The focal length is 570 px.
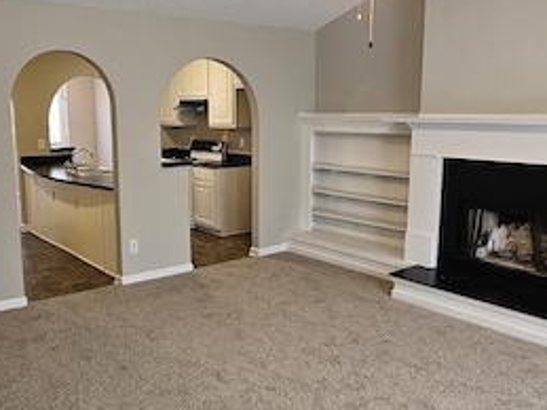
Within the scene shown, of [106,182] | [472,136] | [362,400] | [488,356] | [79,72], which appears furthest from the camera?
[79,72]

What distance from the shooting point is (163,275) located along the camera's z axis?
5009 millimetres

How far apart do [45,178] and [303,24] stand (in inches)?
121

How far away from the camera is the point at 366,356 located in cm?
346

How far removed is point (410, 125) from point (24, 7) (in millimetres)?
3091

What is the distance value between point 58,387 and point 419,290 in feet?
8.72

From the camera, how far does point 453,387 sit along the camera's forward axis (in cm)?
309

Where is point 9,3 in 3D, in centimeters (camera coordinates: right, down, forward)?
(-186, -141, 387)

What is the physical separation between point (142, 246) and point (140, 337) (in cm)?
130

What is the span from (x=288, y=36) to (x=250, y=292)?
2613 mm

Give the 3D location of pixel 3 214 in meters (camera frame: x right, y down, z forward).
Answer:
(-2.00, 0.07, 4.06)

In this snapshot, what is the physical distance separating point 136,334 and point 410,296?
2.08 metres

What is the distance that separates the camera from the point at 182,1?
4512mm

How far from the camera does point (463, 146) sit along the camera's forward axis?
4357 millimetres

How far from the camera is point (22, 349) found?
11.3 feet

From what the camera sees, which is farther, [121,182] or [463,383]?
[121,182]

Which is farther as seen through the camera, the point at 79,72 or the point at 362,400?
the point at 79,72

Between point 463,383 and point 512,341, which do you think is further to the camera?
point 512,341

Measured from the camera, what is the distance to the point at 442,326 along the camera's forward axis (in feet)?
12.9

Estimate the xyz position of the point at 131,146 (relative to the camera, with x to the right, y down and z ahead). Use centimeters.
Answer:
(-119, -48, 464)

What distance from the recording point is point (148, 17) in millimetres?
4591

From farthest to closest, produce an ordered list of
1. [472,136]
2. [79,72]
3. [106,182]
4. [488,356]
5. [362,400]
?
1. [79,72]
2. [106,182]
3. [472,136]
4. [488,356]
5. [362,400]

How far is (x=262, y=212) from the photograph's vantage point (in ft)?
18.8
